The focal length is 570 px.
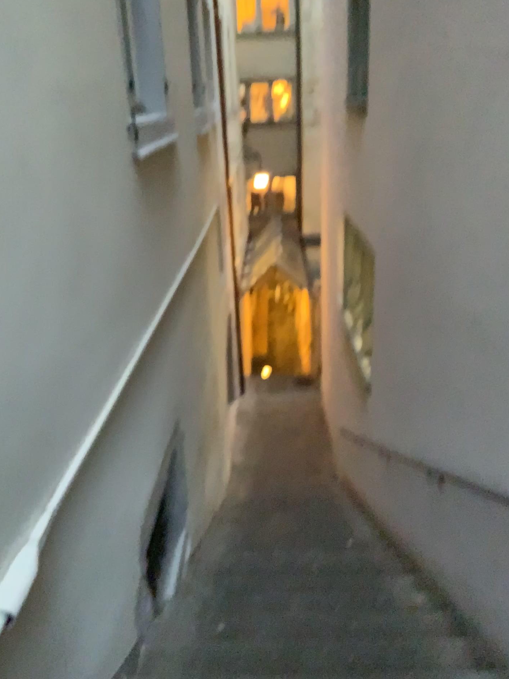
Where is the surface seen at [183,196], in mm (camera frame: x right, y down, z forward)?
(-556, -1111, 4453)

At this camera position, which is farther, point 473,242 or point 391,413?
point 391,413

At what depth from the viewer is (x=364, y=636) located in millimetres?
2970

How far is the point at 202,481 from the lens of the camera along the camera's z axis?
5015 mm

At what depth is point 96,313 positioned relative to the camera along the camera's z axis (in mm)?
2320

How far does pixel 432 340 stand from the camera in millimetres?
3246

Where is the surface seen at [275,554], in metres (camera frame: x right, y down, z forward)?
(0.16, 1.68, 4.51)

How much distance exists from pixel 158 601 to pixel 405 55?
379 centimetres

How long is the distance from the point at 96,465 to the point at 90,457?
0.22 feet

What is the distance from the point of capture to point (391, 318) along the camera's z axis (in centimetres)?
438

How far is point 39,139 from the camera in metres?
1.75

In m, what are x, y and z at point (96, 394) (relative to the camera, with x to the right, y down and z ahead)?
(-0.64, 0.22, 2.32)

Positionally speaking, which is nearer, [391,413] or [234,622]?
[234,622]

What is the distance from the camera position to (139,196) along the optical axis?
319cm

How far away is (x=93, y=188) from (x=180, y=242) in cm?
194

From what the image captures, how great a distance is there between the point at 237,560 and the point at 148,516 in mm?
1385

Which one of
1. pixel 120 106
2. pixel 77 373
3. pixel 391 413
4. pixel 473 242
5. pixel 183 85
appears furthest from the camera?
pixel 183 85

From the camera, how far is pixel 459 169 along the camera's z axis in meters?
2.72

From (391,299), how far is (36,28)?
319cm

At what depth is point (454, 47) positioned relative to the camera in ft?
8.89

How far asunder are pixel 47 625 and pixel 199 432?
3056mm

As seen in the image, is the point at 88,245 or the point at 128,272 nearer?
the point at 88,245

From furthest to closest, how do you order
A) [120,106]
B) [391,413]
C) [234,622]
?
[391,413] → [234,622] → [120,106]
